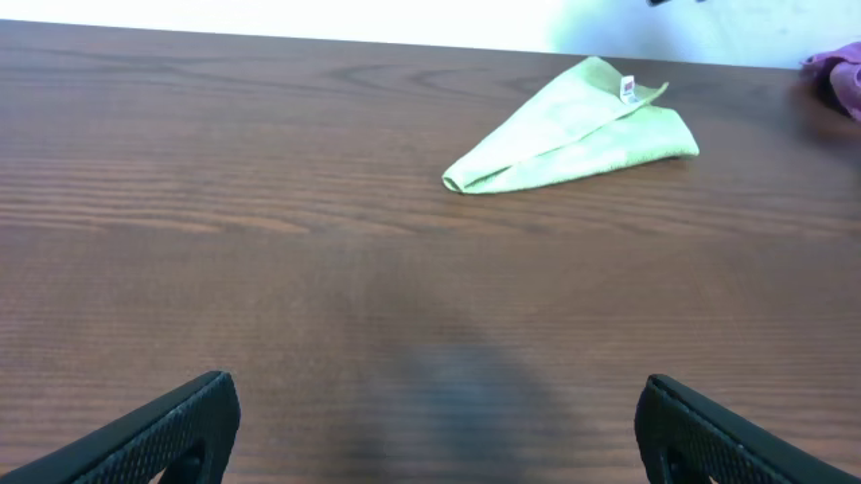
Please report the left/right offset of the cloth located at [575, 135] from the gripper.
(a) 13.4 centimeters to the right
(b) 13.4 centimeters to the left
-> a
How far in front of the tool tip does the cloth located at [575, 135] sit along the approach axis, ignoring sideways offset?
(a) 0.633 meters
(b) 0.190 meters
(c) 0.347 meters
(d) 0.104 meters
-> c
